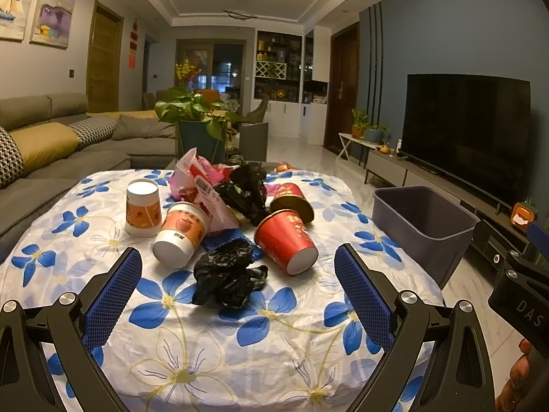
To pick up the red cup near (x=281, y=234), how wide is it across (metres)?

0.065 m.

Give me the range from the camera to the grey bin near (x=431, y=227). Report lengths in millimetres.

485 mm.

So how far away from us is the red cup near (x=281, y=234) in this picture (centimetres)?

32.6 cm.

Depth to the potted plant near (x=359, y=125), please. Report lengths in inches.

104.3 in.

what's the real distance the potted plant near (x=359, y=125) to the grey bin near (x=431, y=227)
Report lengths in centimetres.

252.4 cm.

